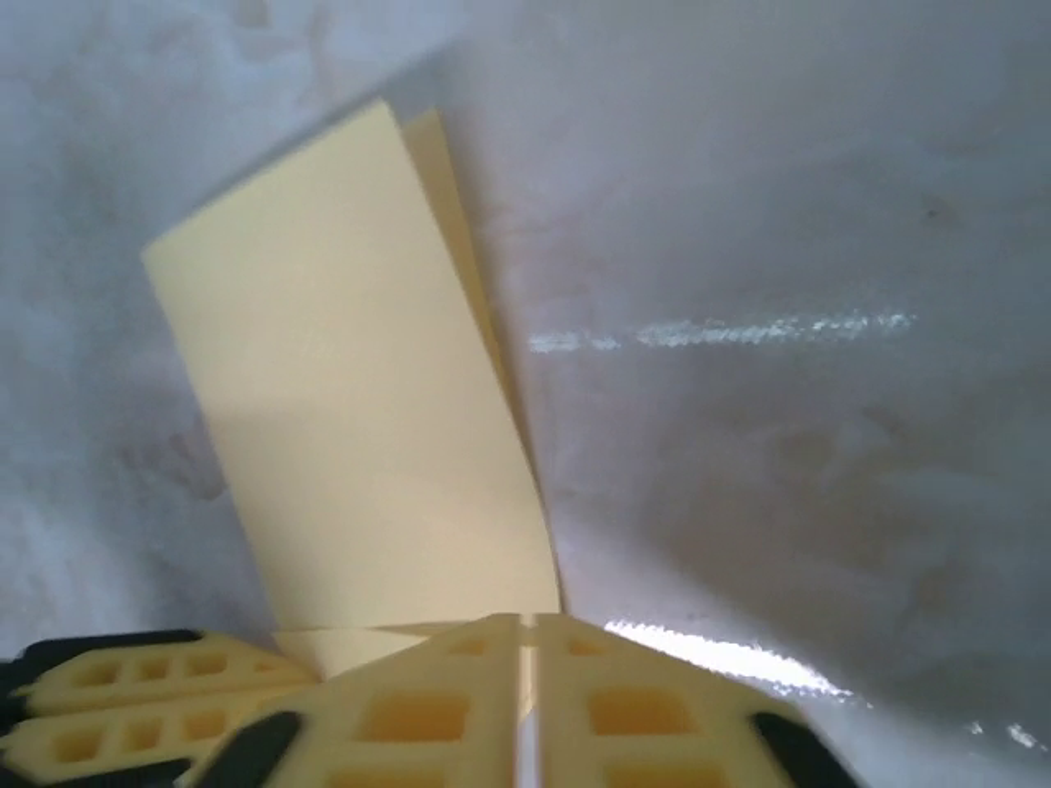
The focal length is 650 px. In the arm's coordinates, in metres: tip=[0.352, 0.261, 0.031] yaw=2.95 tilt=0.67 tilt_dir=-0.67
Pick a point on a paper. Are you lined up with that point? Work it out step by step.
Paper: pixel (325, 327)
Where the gripper would land if it went straight down: (602, 589)
Offset right in the image ≈ -0.066 m
Offset up in the image ≈ 0.043 m
Image right, in the arm's axes = (cos(yaw), sin(yaw)) = (cos(2.95), sin(2.95)) = (-0.982, 0.190)
Image up, in the arm's axes = (-sin(yaw), cos(yaw)) = (-0.190, -0.982)
Move = offset right * image right + offset up * image up = -0.066 * (-0.982, 0.190) + 0.043 * (-0.190, -0.982) = (0.057, -0.055) m
Goal = tip + move = (0.352, 0.261) + (0.057, -0.055) = (0.409, 0.206) m
Distance to move = sqrt(0.057^2 + (-0.055)^2) = 0.079 m
Lined up (within 0.02 m)? 0.079 >= 0.02, so no
